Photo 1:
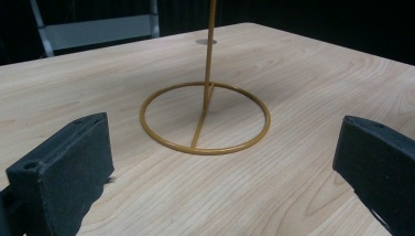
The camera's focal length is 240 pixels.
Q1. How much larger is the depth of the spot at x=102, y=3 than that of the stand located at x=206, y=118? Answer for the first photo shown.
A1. The depth gap between the stand located at x=206, y=118 and the farther spot at x=102, y=3 is 148.0 cm.

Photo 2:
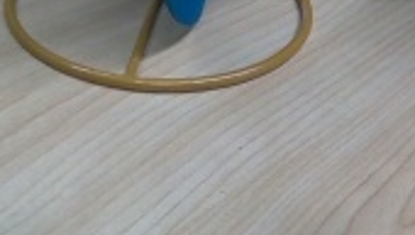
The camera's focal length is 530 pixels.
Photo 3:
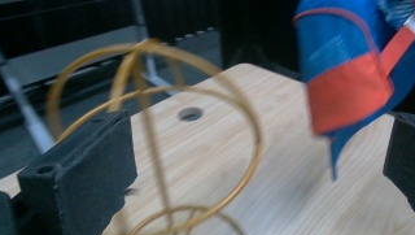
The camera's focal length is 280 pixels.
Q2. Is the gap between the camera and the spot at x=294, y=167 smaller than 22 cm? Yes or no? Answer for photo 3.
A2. no

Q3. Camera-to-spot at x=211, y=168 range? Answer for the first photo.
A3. The spot at x=211, y=168 is at a depth of 21.9 cm.

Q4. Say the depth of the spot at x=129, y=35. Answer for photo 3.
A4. From where the picture was taken, the spot at x=129, y=35 is about 178.7 cm away.

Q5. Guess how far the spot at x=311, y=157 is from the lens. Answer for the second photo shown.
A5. The z-distance from the camera to the spot at x=311, y=157 is 19.8 cm.

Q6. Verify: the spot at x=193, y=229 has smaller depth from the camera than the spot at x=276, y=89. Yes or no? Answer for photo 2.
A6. yes

